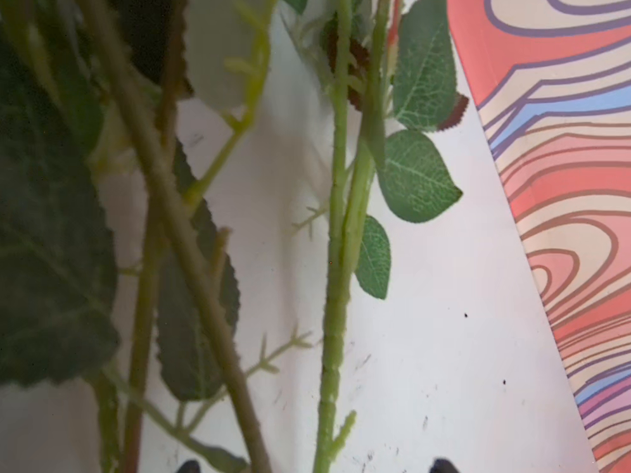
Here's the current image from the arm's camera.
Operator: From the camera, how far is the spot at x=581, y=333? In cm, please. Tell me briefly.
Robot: 39.1 centimeters, roughly.
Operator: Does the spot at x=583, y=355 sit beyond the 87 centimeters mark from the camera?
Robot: nope
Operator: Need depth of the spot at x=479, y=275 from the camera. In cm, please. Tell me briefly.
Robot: Close to 25.9 centimeters.
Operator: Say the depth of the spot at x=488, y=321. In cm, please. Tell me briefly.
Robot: Around 26.5 centimeters.
